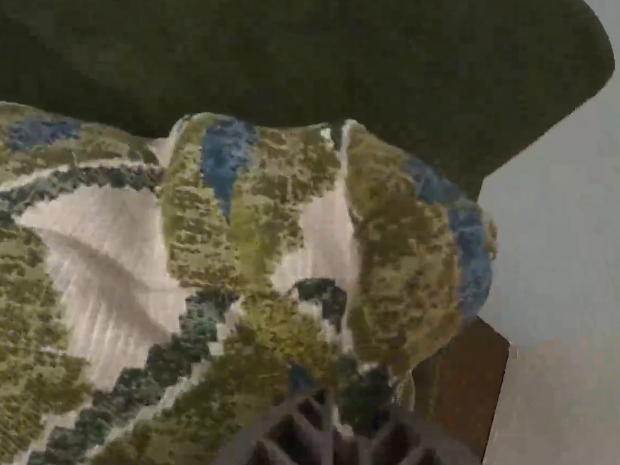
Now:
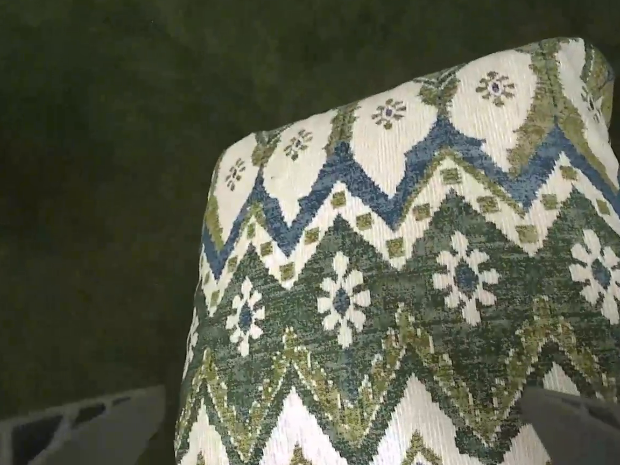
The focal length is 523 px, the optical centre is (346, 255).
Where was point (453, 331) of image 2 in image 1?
hidden
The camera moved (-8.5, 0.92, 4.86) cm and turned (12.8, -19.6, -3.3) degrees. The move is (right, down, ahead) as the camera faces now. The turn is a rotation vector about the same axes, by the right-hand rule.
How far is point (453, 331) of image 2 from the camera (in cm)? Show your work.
In image 1: hidden, so can't triangulate
Depth ≈ 31.8 cm
